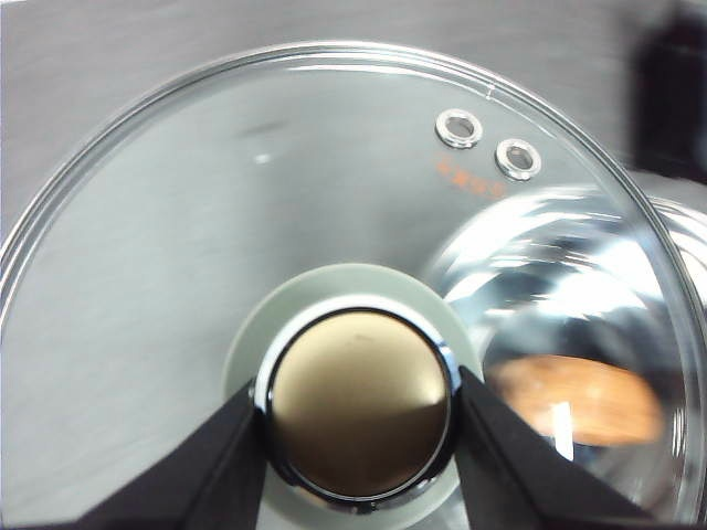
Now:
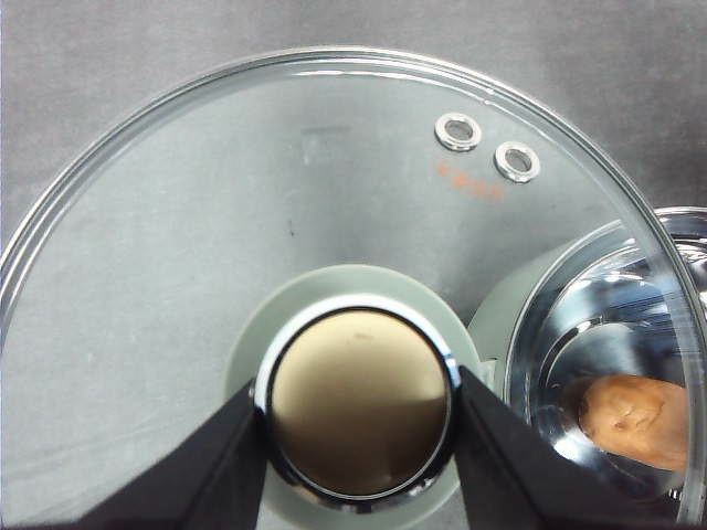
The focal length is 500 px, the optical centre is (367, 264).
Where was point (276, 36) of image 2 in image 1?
[174, 54]
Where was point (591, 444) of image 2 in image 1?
hidden
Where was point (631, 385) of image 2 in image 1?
[539, 366]
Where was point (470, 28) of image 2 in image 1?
[369, 25]
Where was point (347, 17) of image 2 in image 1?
[244, 26]
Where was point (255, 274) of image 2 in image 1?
[173, 297]
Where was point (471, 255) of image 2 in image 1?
[388, 253]
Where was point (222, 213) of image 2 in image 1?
[133, 239]
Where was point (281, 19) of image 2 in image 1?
[177, 35]
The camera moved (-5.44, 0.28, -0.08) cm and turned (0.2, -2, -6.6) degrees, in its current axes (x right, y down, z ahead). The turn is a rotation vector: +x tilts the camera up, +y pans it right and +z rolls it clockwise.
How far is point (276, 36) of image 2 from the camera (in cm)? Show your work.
Match in image 1: (174, 54)
Lens distortion: small
Without the rotation = (174, 54) rotated by (-0.2, 2, 6.6) degrees = (219, 39)
Disparity in x = 219 − 276 = -57 px
Pixels from centre = 219 − 367 = -148 px
Depth = (focal length × move right − pixels from centre × move ahead) ÷ disparity = (500 × (-5.44) − (-148) × (-0.08)) ÷ (-57) = (-2720 − 11.84) ÷ (-57) = -2731.84 ÷ (-57) = 47.9 cm
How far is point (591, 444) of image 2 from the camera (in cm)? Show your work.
Match in image 1: hidden, so can't triangulate
Depth ≈ 33.7 cm
